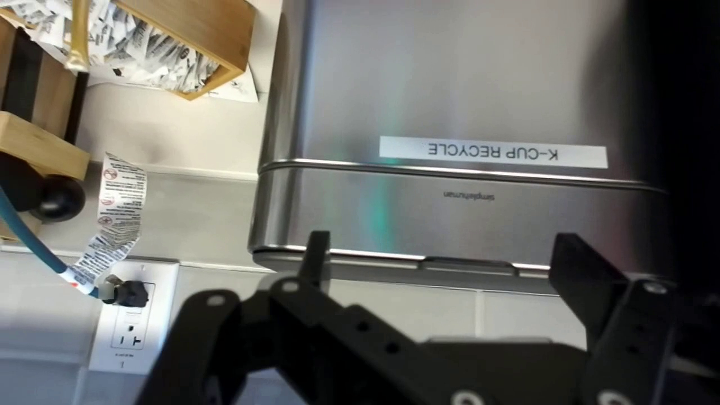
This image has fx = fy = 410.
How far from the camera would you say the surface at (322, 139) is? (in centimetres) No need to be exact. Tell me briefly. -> 23 cm, roughly.
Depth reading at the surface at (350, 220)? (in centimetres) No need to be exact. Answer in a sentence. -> The depth is 21 cm.
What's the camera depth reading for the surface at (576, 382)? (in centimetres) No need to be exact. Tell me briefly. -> Approximately 8 cm.
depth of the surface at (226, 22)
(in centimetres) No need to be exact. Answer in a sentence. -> It's about 32 cm away.
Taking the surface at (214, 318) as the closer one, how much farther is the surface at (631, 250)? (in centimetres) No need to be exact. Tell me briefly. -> 11 cm, approximately.
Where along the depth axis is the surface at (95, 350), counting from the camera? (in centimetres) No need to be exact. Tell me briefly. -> Depth: 42 cm.
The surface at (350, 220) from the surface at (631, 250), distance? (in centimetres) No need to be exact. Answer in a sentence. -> I'd say 14 cm.
